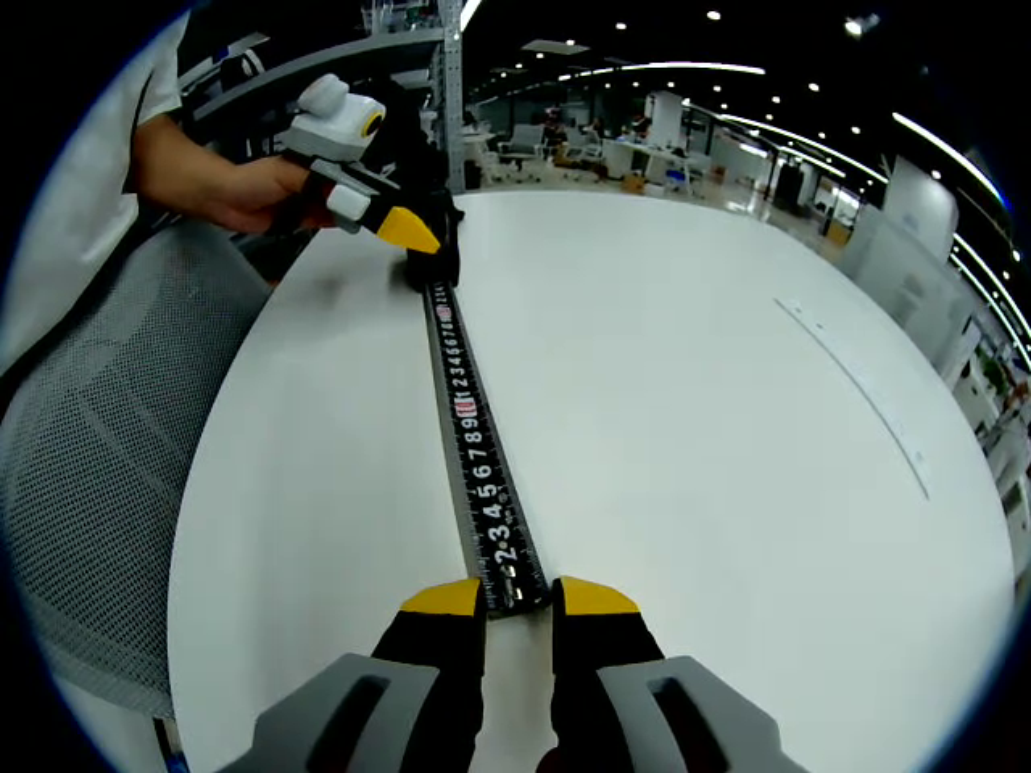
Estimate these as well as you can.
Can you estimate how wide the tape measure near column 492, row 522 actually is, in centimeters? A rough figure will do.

~3 centimeters

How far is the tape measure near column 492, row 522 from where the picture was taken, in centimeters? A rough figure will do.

~14 centimeters

